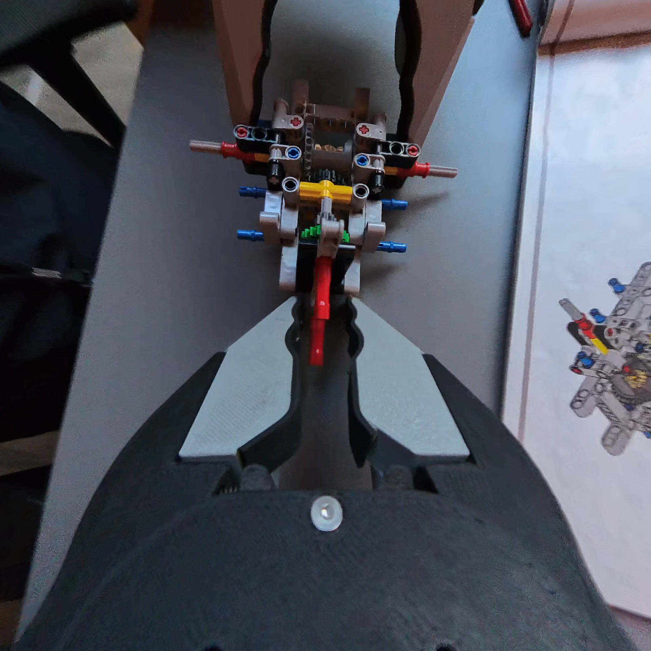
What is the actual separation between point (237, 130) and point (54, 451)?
1.351 metres

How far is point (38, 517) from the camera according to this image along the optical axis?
219 mm

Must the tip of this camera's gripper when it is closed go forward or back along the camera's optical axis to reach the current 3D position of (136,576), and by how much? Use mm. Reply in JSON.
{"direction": "back", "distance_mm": 111}

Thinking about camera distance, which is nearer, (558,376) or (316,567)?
(316,567)

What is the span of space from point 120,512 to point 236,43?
160 millimetres

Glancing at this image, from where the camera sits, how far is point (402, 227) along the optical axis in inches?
6.11

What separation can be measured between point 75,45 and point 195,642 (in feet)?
8.232

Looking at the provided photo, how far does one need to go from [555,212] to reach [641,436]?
10.4 centimetres

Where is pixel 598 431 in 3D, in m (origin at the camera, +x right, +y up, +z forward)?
(0.116, -0.045, 0.117)

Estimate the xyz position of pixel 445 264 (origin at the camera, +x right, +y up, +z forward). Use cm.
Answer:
(6.4, 3.3, 14.6)

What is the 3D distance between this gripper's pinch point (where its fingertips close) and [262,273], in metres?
0.048

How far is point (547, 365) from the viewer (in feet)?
0.410

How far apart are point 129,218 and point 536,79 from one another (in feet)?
0.898

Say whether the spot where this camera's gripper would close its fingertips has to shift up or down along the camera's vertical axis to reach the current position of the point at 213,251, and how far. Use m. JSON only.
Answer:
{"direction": "up", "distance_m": 0.036}

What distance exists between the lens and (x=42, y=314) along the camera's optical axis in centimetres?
22.9

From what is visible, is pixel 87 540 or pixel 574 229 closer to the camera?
pixel 87 540

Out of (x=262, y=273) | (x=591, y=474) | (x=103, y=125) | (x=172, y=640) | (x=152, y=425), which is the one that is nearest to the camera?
(x=172, y=640)

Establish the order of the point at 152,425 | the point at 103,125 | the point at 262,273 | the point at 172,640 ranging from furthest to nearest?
the point at 103,125, the point at 262,273, the point at 152,425, the point at 172,640

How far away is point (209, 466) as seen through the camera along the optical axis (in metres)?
0.061

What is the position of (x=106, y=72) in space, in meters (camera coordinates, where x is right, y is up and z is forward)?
(-1.110, 1.284, 1.388)

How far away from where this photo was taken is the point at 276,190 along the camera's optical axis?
131 millimetres

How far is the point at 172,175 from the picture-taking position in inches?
8.05

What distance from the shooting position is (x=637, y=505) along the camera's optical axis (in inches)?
4.33

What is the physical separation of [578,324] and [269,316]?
13.9cm

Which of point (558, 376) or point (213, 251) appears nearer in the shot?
point (558, 376)

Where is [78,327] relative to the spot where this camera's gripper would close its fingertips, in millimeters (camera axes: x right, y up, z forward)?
(-226, -16, 98)

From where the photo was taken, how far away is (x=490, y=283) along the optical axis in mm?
139
